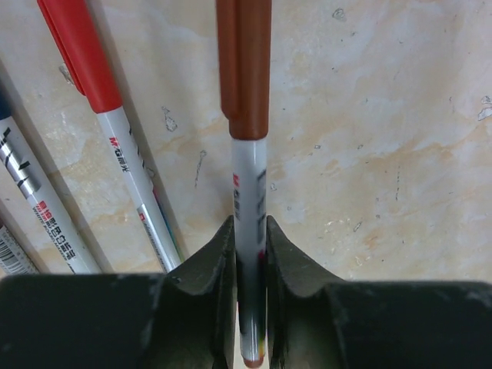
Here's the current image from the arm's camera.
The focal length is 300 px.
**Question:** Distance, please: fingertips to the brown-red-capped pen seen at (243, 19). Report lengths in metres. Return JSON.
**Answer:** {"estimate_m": 0.103}

